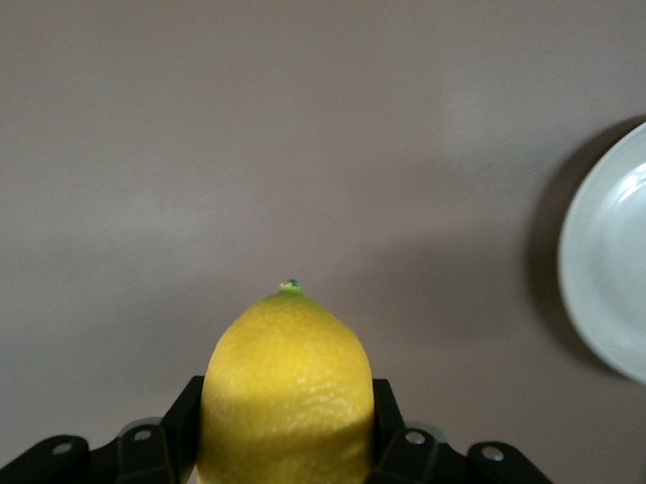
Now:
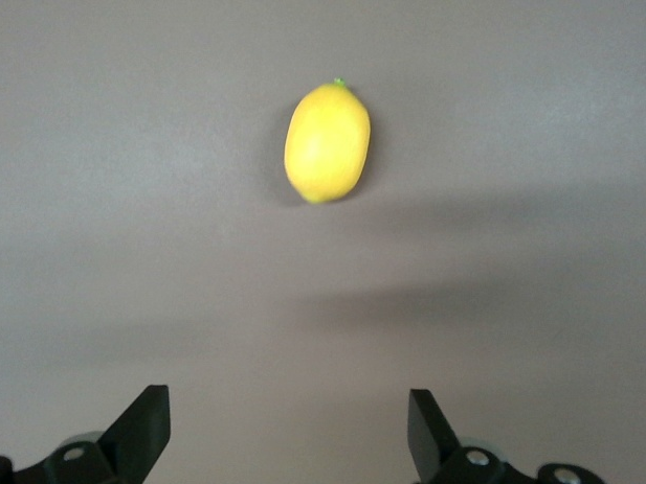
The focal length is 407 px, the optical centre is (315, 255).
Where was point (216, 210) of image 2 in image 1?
hidden
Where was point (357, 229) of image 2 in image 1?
hidden
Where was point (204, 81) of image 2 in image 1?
[47, 325]
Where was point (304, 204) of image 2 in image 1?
hidden
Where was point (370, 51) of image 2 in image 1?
[200, 285]
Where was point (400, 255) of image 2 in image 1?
hidden
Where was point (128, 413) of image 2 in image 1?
on the gripper
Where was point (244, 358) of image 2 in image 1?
out of view
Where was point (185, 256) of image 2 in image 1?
out of view
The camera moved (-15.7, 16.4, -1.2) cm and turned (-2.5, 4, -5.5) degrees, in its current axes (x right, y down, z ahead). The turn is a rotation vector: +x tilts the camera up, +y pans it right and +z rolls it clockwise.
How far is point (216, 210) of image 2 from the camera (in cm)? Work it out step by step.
Match in image 1: hidden, so can't triangulate
Depth by eye: about 34.9 cm
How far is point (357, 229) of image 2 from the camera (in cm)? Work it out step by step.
Match in image 1: hidden, so can't triangulate
Depth by eye: about 35.0 cm
